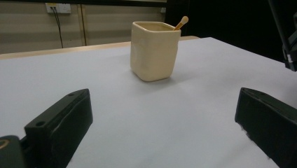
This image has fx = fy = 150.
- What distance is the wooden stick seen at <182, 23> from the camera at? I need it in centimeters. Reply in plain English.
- The camera is separated from the wooden stick seen at <182, 23> by 29.1 cm.
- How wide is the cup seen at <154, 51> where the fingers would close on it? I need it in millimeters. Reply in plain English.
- The true width of the cup seen at <154, 51> is 96 mm.
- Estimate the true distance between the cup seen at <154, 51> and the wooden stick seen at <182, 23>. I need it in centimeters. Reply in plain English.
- A straight line from the cup seen at <154, 51> to the wooden stick seen at <182, 23> would be 7.8 cm long.
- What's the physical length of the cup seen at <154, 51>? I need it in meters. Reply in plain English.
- The actual length of the cup seen at <154, 51> is close to 0.136 m.
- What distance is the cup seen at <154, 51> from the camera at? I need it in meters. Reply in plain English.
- Seen from the camera, the cup seen at <154, 51> lies at a depth of 0.285 m.
